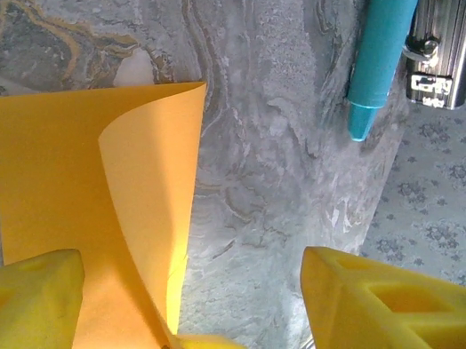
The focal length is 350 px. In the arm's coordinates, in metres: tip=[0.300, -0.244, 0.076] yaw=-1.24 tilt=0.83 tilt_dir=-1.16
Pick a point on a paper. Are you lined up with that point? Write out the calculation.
Paper: pixel (76, 180)
Going straight down, the gripper lands at: (76, 191)
Offset right in the image ≈ 0.000 m
Offset up in the image ≈ 0.004 m
Image right, in the arm's axes = (cos(yaw), sin(yaw)) = (cos(-1.24), sin(-1.24)) = (0.325, -0.946)
Image up, in the arm's axes = (-sin(yaw), cos(yaw)) = (0.946, 0.325)
Move = offset right · image right + offset up · image up = 0.000 · (0.325, -0.946) + 0.004 · (0.946, 0.325) = (0.004, 0.001) m
Target = tip + move = (0.300, -0.244) + (0.004, 0.001) = (0.304, -0.243) m
Distance to move = √(0.004² + 0.001²) = 0.004 m
Lined up (within 0.02 m)? 0.004 < 0.02, so yes
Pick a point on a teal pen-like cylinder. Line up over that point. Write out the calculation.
Teal pen-like cylinder: pixel (390, 29)
Going straight down, the gripper lands at: (76, 191)
Offset right in the image ≈ 0.273 m
Offset up in the image ≈ 0.041 m
Image right, in the arm's axes = (cos(yaw), sin(yaw)) = (cos(-1.24), sin(-1.24)) = (0.325, -0.946)
Image up, in the arm's axes = (-sin(yaw), cos(yaw)) = (0.946, 0.325)
Move = offset right · image right + offset up · image up = 0.273 · (0.325, -0.946) + 0.041 · (0.946, 0.325) = (0.128, -0.245) m
Target = tip + move = (0.300, -0.244) + (0.128, -0.245) = (0.428, -0.489) m
Distance to move = √(0.128² + (-0.245)²) = 0.276 m
Lined up to begin with (within 0.02 m)? 0.276 ≥ 0.02, so no
